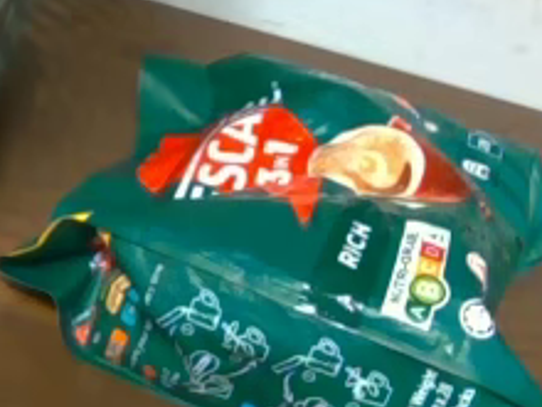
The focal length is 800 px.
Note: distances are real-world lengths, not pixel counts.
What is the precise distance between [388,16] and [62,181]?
333mm

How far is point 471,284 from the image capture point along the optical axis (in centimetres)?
28.9

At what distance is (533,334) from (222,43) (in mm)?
291

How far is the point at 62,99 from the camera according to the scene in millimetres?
457

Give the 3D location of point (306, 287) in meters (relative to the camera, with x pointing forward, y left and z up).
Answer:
(0.280, -0.011, -0.028)

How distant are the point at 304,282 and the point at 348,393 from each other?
4.1 cm

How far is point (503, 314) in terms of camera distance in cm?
44.4

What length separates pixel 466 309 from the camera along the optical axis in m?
0.28

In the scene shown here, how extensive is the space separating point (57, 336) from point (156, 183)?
0.09m

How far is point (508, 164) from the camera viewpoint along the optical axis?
1.333ft

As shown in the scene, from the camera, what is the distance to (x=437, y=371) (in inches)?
10.82

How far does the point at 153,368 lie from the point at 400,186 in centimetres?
12.3

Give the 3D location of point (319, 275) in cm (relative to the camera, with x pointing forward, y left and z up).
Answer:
(28.3, -1.5, -2.4)

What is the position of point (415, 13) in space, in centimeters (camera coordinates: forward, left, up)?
(63.2, -10.8, 14.7)

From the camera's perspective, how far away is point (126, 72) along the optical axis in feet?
1.66

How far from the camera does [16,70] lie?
462 millimetres

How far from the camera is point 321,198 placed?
1.038 ft

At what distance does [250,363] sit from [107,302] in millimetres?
58
